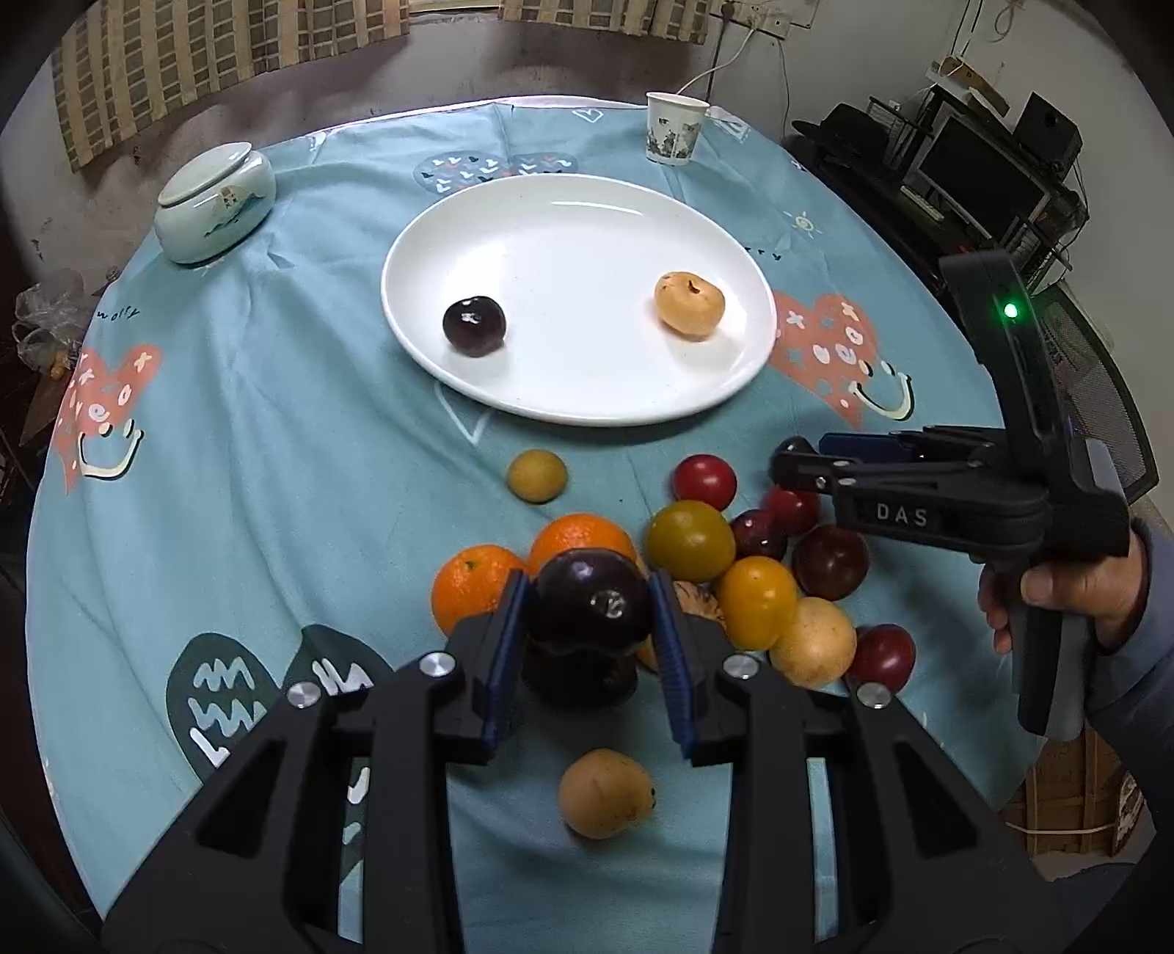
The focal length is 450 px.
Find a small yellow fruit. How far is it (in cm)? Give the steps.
Position in the image: (538, 475)
Edges: (514, 459), (561, 494)
Apparent span = sqrt((561 - 514)^2 + (494 - 459)^2) = 59 px
True span ≈ 2.7 cm
Depth = focal length * true span / apparent span = 450 * 2.7 / 59 = 20.6 cm
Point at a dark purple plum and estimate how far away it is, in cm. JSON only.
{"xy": [589, 600], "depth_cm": 10.4}
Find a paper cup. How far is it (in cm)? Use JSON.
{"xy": [676, 129], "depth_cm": 38.7}
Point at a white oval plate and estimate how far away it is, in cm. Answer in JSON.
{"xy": [580, 199], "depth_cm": 32.3}
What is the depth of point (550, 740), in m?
0.164
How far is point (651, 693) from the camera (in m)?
0.180
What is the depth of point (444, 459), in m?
0.220
